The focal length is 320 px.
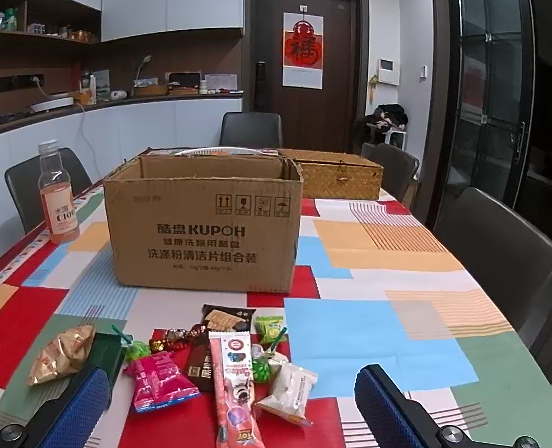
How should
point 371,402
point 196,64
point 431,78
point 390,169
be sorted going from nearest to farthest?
1. point 371,402
2. point 390,169
3. point 431,78
4. point 196,64

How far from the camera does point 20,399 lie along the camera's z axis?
194mm

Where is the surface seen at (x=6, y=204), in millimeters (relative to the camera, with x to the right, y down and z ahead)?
(-1043, -130, 912)

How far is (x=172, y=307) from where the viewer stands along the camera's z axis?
0.36m

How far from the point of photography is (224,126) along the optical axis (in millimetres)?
1896

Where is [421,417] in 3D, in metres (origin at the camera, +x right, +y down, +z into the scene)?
(0.044, 0.052, 0.071)

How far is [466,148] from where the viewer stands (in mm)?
1665

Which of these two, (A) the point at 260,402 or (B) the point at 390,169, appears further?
(B) the point at 390,169

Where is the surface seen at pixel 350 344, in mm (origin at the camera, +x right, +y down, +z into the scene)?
(86, 130, 326)

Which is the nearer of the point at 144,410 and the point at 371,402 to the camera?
the point at 371,402

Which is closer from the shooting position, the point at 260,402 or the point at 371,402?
the point at 371,402

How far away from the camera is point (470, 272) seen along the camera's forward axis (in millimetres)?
604

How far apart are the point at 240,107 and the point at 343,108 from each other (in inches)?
38.54

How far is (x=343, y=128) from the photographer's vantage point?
264.4 cm

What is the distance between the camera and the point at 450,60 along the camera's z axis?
1650 mm

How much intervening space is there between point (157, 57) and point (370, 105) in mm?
1706

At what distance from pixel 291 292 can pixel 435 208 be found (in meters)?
1.97

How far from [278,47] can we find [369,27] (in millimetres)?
775

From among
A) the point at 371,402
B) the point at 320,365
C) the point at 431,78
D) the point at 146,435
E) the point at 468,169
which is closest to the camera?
the point at 371,402

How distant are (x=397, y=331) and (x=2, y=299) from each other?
54.7cm

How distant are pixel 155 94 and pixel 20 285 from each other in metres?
2.05

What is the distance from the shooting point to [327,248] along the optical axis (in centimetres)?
53.1

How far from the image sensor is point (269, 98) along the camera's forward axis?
8.203 feet
